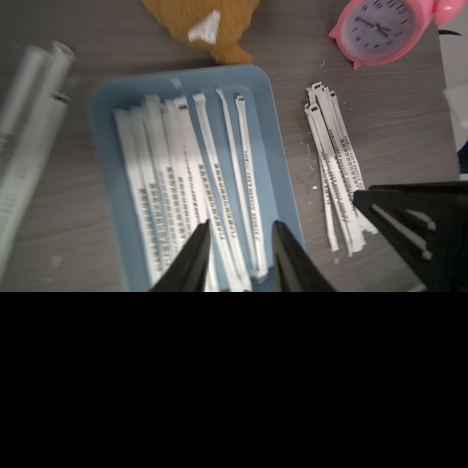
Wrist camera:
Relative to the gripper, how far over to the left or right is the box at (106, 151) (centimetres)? 12.8 cm left
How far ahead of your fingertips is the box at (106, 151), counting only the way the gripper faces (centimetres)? 7.6 cm
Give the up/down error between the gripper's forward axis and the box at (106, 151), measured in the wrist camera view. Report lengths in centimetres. 0.8 cm up
